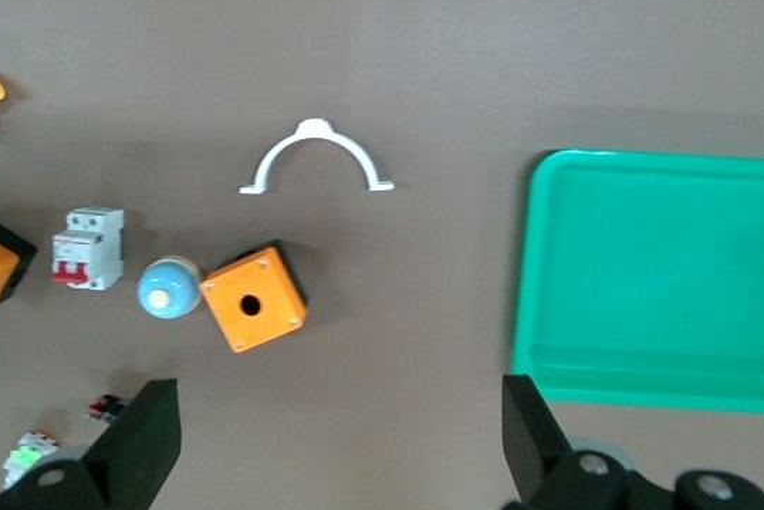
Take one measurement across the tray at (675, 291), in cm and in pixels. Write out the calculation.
True span ≈ 26.3 cm
Opposite edges: (668, 405), (682, 155)
Apparent span = sqrt((682 - 668)^2 + (405 - 155)^2) = 250 px
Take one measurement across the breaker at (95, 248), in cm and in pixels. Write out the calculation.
True span ≈ 6.5 cm
Opposite edges: (53, 248), (121, 248)
Apparent span = 121 - 53 = 68 px
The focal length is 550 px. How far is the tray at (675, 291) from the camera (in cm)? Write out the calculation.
Depth = focal length * true span / apparent span = 550 * 26.3 / 250 = 57.9 cm
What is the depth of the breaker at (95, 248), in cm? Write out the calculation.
Depth = focal length * true span / apparent span = 550 * 6.5 / 68 = 52.6 cm
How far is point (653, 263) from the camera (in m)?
0.569
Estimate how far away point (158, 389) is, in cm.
14.0
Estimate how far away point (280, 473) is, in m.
0.628
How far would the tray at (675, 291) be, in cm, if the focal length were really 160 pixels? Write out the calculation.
Depth = focal length * true span / apparent span = 160 * 26.3 / 250 = 16.8 cm
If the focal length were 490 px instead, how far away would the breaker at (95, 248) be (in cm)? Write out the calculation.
Depth = focal length * true span / apparent span = 490 * 6.5 / 68 = 46.8 cm
